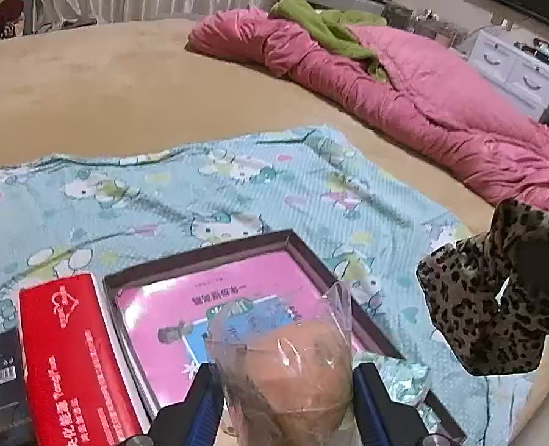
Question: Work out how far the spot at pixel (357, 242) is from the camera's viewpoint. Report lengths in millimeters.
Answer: 493 mm

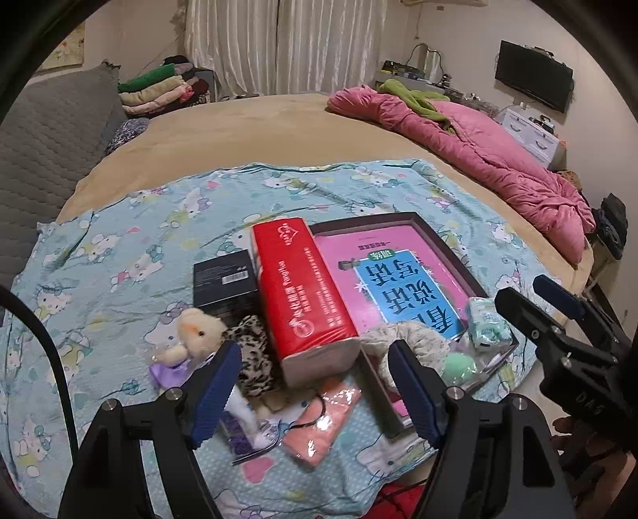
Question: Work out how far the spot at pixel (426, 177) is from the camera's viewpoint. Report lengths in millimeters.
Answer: 596 mm

